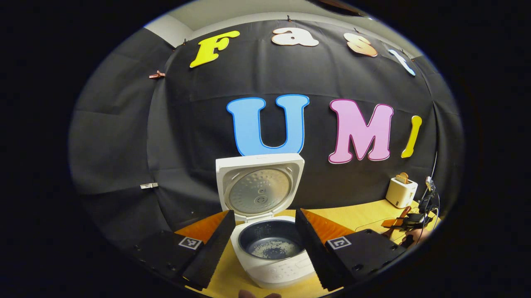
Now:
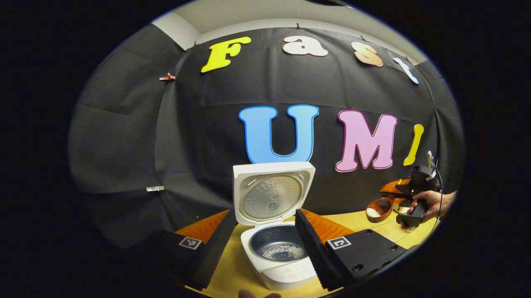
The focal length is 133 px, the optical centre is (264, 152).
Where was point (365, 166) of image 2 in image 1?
[360, 158]
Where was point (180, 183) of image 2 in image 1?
[173, 179]
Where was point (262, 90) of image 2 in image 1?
[250, 81]
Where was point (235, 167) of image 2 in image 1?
[217, 160]
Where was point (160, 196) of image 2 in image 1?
[155, 193]
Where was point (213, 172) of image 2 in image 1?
[204, 166]
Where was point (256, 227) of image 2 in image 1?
[245, 222]
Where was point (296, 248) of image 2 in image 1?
[289, 245]
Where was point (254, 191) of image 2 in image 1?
[238, 184]
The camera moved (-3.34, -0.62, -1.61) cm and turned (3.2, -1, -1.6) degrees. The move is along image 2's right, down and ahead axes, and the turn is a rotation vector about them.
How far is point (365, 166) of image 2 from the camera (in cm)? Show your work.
Match in image 1: (360, 158)
Lens distortion: too large to triangulate
Depth ≈ 49.6 cm
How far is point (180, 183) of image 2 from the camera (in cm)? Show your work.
Match in image 1: (173, 179)
Lens distortion: too large to triangulate
Depth ≈ 61.7 cm
